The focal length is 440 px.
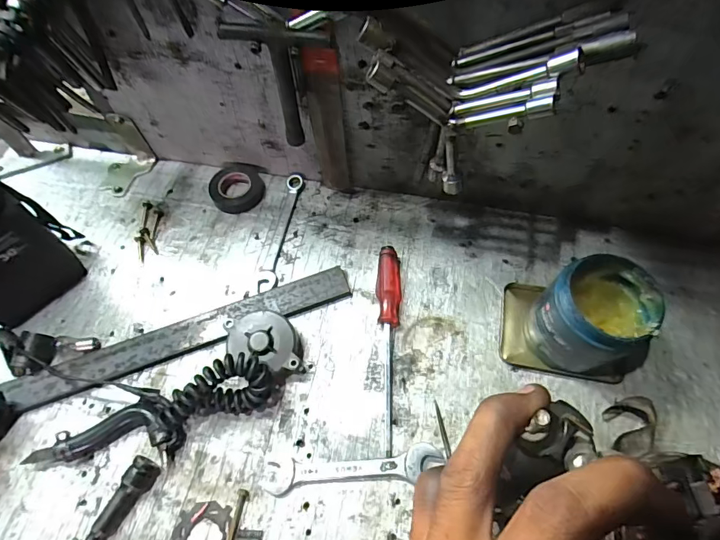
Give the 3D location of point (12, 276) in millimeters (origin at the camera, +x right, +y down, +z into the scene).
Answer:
(-378, 7, 475)

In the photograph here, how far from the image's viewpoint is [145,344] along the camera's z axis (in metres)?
0.48

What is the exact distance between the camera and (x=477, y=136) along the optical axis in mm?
468

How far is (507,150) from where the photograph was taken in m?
0.48

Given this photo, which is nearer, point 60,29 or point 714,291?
point 60,29

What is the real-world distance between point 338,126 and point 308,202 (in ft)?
0.41

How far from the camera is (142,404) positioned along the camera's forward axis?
454 millimetres

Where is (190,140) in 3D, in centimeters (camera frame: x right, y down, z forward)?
(-22.3, -17.1, 57.5)

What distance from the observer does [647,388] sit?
447mm

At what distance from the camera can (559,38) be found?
323mm

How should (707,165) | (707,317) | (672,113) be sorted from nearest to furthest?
1. (672,113)
2. (707,165)
3. (707,317)

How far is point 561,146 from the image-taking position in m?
0.46

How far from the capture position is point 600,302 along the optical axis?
0.45m

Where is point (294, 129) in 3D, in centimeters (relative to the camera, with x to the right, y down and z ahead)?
(-6.7, -14.4, 44.7)

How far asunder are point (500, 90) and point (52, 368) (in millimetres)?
517

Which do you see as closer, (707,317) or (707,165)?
(707,165)

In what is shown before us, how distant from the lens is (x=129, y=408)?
451mm

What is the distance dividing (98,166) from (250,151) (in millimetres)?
236

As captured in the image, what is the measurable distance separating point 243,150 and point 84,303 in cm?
26.9

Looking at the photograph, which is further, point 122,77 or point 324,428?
point 122,77

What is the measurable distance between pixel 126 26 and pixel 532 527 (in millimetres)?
526

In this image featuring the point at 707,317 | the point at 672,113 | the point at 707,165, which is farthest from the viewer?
the point at 707,317

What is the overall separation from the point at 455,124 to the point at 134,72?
0.38 meters
